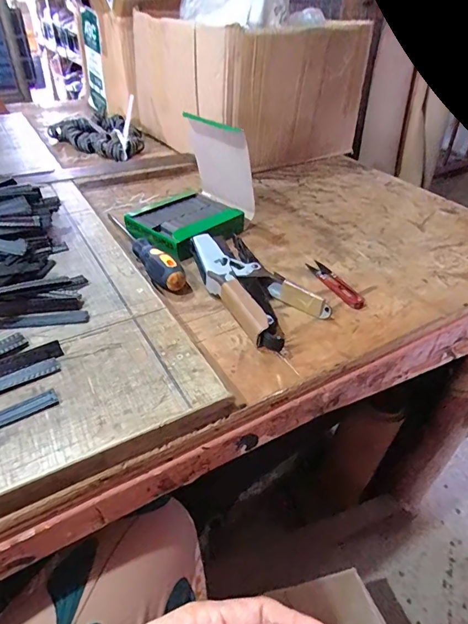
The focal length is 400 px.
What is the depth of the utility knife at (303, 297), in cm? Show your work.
Edge pixels: (270, 284), (331, 314)
Real size parallel to the image plane: about 7.4 cm
Apparent size = sqrt((331 - 270)^2 + (314 - 284)^2) = 68 px
Depth = focal length * real size / apparent size = 400 * 7.4 / 68 = 43.5 cm
